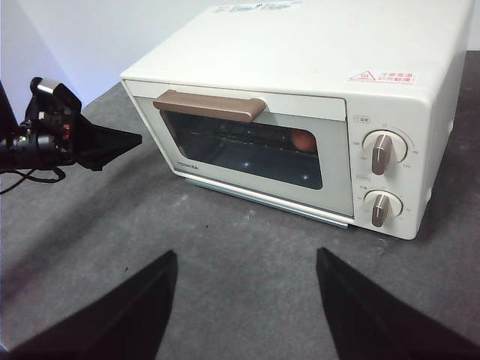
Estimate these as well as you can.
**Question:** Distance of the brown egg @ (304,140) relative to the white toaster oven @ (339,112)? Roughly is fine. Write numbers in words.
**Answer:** ninety millimetres

